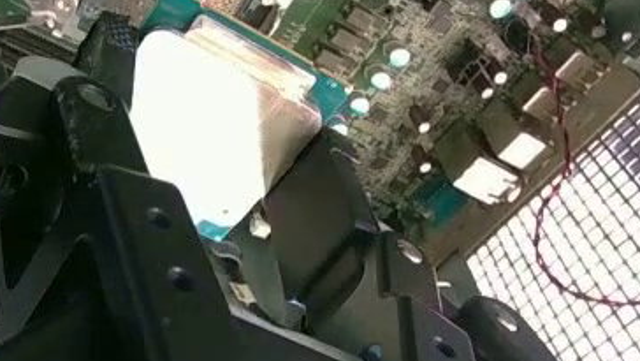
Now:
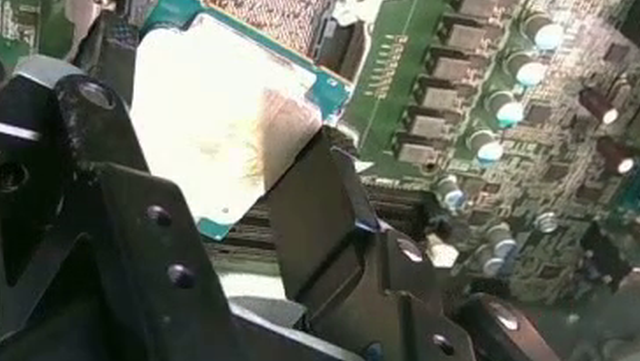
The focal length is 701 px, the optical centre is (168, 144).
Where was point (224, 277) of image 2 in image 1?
hidden
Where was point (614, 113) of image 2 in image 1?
[427, 126]
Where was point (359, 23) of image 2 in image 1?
[275, 6]
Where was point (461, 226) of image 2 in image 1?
hidden
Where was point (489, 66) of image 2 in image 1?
[355, 68]
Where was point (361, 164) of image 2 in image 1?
hidden
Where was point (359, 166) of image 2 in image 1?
hidden
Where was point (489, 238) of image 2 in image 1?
hidden
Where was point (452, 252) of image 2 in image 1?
hidden
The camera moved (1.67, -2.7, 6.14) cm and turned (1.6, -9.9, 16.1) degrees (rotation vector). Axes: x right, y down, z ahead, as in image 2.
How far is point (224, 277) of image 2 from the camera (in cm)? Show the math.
Match in image 1: hidden, so can't triangulate
Depth: about 25.9 cm
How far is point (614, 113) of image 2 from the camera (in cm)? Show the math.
Match in image 1: (427, 126)
Lens distortion: small
With the camera's turn undone = (427, 126) rotated by (-1.6, 9.9, -16.1) degrees = (559, 50)
Shift in y = 50 - 113 = -63 px
Pixels from centre = 50 - 144 = -94 px
Depth = (focal length * move down - pixels from centre * move ahead) / shift = (701 * (-2.7) - (-94) * 6.14) / (-63) = (-1892.7 - (-577.16)) / (-63) = -1315.54 / (-63) = 20.9 cm
